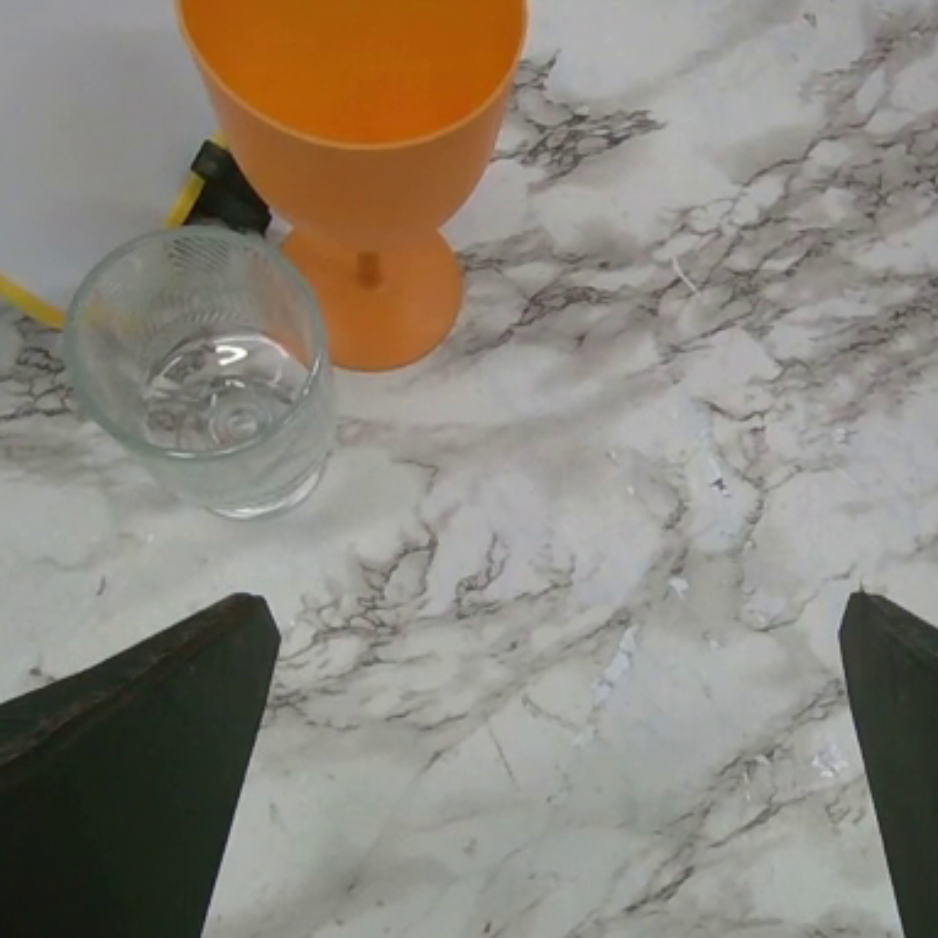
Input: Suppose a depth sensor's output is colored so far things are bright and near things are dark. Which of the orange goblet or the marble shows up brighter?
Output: the marble
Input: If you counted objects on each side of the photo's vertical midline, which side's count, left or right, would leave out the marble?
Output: left
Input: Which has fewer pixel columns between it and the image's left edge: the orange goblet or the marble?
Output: the orange goblet
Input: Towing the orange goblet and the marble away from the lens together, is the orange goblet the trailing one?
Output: yes
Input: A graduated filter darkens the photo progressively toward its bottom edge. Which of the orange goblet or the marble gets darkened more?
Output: the marble
